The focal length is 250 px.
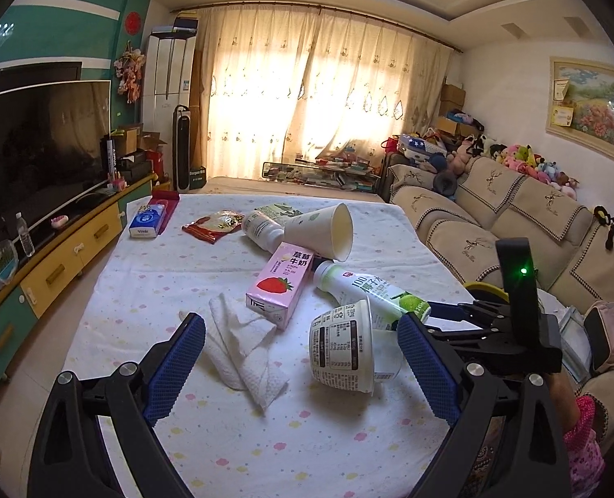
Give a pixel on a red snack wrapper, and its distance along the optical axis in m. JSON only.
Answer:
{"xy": [214, 226], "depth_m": 0.421}

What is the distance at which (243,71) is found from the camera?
223.2 centimetres

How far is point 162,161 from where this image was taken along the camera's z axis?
202.7 centimetres

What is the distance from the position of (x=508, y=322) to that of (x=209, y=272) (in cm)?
36.0

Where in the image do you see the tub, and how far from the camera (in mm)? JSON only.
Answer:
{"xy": [342, 348], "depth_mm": 184}

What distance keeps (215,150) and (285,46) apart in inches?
57.76

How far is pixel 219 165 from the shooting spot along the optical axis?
2744 millimetres

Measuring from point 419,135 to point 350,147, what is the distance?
85.7 cm

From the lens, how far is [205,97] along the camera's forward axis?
7.618ft

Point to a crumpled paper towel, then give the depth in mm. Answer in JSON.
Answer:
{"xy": [243, 348], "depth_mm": 213}

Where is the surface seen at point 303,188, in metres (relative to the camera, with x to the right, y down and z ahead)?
(-0.037, -0.600, 2.460)

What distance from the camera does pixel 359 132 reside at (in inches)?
105.64

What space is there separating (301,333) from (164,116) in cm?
260.1

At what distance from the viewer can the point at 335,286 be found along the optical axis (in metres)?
0.298

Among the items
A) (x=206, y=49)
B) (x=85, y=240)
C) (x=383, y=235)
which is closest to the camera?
(x=383, y=235)

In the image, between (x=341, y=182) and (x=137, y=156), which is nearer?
(x=137, y=156)

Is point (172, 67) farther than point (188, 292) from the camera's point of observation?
Yes

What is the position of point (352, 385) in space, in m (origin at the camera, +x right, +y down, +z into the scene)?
(0.038, 0.112, 0.184)

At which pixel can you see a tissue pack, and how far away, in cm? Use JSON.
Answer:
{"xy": [149, 221], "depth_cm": 37.9}

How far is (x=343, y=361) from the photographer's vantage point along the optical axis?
0.594 ft

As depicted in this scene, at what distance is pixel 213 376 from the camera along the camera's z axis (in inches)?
8.14
